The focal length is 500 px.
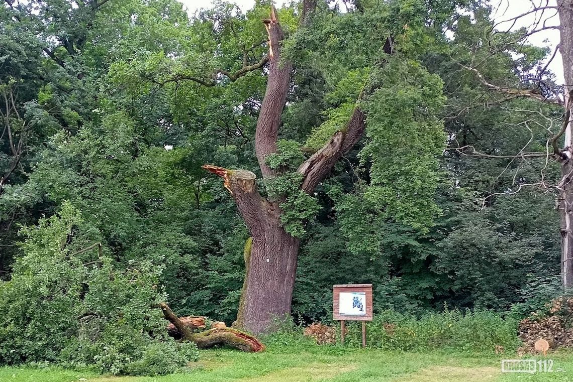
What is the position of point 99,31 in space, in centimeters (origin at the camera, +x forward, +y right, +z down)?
(1814, -677, -578)

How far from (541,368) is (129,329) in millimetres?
5988

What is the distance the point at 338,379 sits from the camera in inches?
251

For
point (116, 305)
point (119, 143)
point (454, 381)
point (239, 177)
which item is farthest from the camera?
point (119, 143)

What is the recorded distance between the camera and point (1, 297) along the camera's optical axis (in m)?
8.07

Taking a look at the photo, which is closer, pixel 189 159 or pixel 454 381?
pixel 454 381

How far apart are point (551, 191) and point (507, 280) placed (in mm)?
2547

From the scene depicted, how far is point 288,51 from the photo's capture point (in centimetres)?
1095

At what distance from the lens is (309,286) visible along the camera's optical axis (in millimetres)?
13453

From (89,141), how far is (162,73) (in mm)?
2568

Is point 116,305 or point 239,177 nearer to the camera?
point 116,305

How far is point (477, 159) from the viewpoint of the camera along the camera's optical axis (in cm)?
1516

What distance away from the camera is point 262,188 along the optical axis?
11.7 m

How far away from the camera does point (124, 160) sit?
1361 cm

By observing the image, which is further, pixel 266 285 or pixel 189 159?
pixel 189 159

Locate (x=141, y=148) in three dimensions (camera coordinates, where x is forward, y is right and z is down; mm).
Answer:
(14531, -4186, -1238)

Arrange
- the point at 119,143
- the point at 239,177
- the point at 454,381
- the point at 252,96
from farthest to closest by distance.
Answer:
the point at 252,96, the point at 119,143, the point at 239,177, the point at 454,381

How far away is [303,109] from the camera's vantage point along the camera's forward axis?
48.0 ft

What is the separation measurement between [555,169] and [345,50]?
770 centimetres

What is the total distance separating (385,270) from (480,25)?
797cm

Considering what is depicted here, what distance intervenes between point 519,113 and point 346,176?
551 centimetres

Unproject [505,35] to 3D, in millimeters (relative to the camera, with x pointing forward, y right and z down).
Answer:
(10805, 4715, -3345)

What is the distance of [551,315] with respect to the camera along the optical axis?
9.16m
